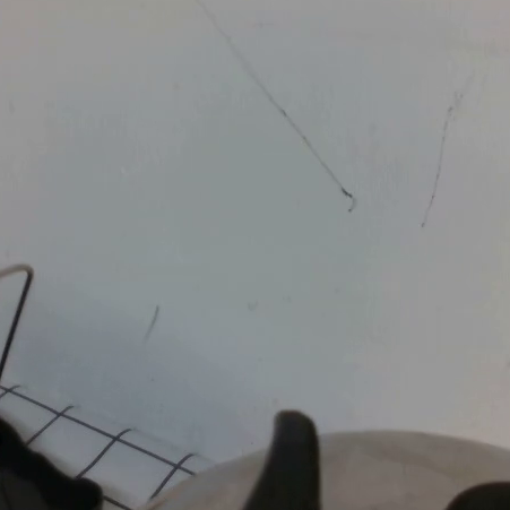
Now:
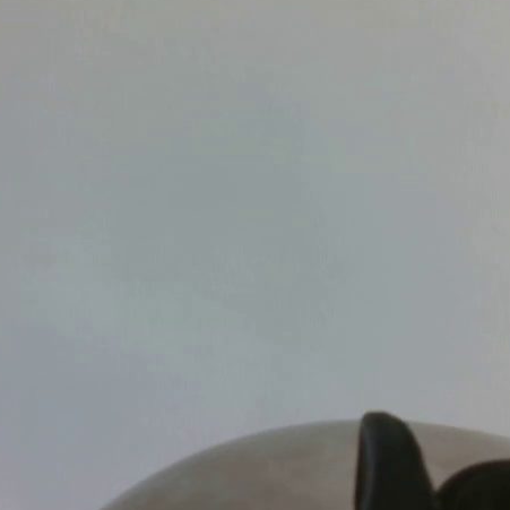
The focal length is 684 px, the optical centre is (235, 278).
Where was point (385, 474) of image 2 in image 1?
on the gripper
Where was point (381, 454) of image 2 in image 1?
on the gripper
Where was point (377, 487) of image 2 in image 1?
on the gripper
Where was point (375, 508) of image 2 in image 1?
on the gripper
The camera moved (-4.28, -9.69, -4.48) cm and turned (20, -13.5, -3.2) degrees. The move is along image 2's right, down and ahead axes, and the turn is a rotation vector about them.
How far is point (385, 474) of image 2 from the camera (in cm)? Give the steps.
Match in image 1: it moves with the camera, so can't triangulate
Depth ≈ 9.3 cm
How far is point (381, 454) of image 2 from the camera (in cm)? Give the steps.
Match in image 1: it moves with the camera, so can't triangulate
Depth ≈ 9.8 cm
